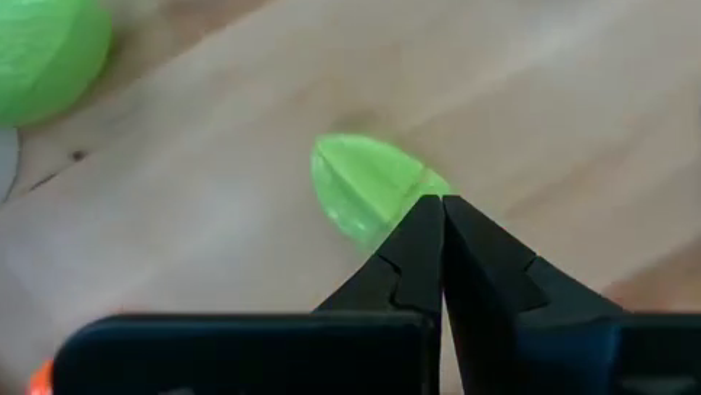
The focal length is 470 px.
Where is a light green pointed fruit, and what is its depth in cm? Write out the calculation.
Location: (370, 179)
Edges: (324, 209), (404, 151)
Span in the image = sqrt((404 - 324)**2 + (209 - 151)**2) = 99 px
Real span ~ 4.9 cm
Depth = focal length * real span / span in the image = 470 * 4.9 / 99 = 23.3 cm
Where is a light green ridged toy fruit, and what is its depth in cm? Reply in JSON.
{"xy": [29, 39], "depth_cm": 18.8}
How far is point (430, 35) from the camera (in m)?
0.234
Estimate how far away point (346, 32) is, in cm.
23.1
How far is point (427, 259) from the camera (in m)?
0.073
